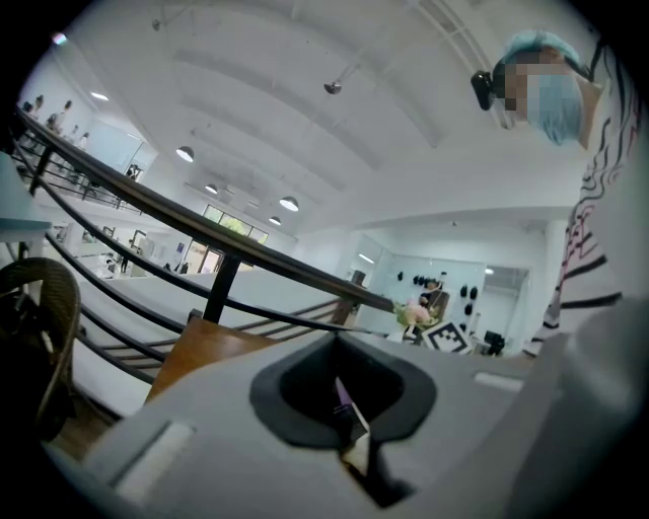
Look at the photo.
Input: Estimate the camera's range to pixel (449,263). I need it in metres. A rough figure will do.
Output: around 3.41 m
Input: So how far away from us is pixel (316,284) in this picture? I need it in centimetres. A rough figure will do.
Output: around 67 cm
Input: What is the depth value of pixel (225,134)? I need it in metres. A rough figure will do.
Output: around 3.27 m
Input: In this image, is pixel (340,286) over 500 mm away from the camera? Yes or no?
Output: yes
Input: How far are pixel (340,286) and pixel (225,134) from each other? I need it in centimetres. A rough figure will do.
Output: around 555 cm
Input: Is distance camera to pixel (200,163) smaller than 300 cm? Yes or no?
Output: no
